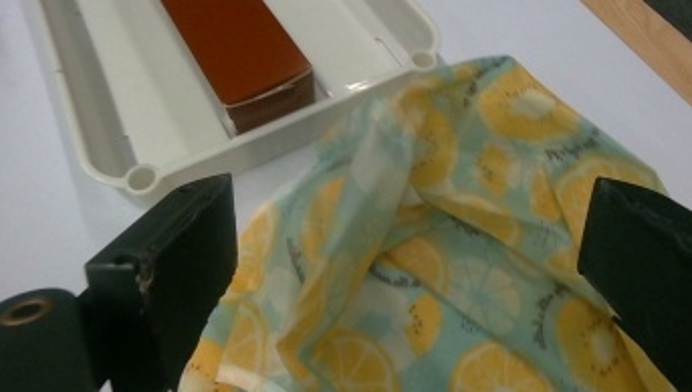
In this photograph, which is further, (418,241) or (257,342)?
(418,241)

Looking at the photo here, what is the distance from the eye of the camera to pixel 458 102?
21.7cm

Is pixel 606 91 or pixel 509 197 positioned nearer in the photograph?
pixel 509 197

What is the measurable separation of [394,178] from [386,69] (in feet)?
0.49

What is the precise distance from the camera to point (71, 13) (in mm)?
303

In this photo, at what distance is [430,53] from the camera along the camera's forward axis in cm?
24.7

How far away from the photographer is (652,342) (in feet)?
0.25

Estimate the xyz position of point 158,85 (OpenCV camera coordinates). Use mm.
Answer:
(-119, -70, 279)

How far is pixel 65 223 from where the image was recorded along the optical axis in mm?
241

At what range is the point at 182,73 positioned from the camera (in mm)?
285

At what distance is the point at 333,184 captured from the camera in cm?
19.7

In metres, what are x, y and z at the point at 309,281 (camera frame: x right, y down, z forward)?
(-0.012, 0.028, 0.146)

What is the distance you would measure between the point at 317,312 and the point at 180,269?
87 mm

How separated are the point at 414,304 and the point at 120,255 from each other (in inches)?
6.87

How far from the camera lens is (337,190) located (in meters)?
0.20

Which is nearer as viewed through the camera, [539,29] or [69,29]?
[69,29]

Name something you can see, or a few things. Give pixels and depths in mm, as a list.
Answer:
- brown Oreo box [214,23]: 229 mm
- white tray [77,110]: 234 mm

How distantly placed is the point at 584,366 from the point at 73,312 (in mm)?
215
